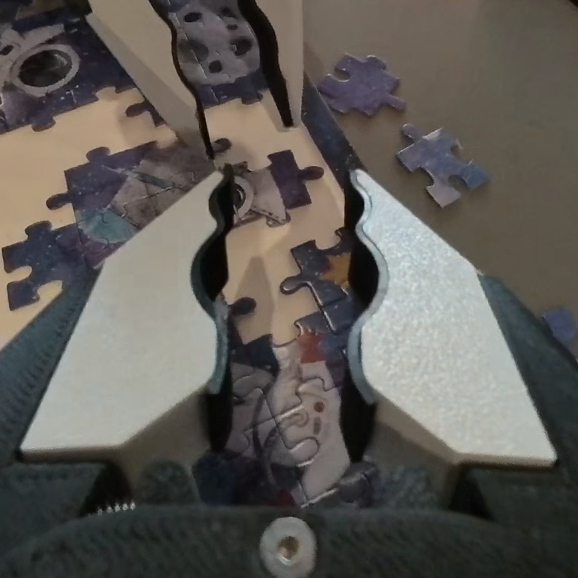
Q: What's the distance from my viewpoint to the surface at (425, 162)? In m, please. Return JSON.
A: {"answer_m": 0.204}
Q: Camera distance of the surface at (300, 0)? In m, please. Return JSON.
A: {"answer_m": 0.163}
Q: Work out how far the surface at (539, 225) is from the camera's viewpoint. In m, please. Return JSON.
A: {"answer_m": 0.194}
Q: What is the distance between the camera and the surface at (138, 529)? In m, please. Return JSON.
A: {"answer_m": 0.056}
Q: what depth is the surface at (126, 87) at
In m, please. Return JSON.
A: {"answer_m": 0.220}
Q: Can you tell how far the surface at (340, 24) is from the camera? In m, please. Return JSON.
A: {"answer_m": 0.230}
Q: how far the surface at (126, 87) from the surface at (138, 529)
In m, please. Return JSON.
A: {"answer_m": 0.214}
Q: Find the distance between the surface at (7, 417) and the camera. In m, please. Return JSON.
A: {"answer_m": 0.071}
